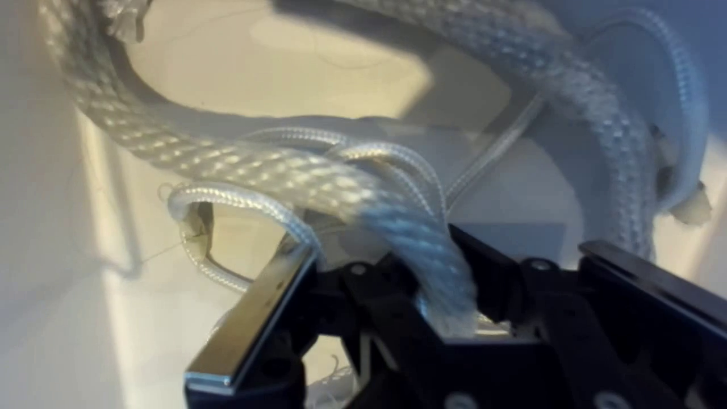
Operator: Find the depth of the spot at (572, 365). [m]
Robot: around 0.078 meters
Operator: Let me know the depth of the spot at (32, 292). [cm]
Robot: around 17.8 centimeters
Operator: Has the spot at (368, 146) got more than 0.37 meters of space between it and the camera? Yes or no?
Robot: no
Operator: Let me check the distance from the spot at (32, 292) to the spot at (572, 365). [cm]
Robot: around 20.6 centimeters
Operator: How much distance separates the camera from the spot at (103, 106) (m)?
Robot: around 0.148 meters
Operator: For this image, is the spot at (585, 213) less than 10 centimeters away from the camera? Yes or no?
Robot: no
